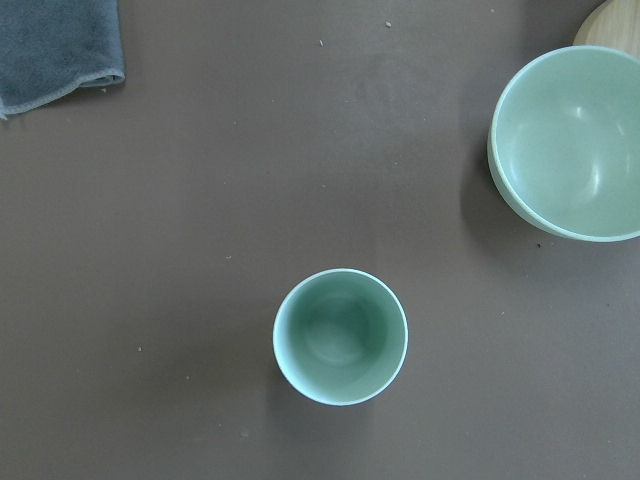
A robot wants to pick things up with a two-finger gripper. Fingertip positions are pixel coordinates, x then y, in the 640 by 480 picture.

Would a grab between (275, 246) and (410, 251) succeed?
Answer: No

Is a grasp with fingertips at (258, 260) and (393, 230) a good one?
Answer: No

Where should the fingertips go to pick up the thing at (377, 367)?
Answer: [[269, 349], [408, 315]]

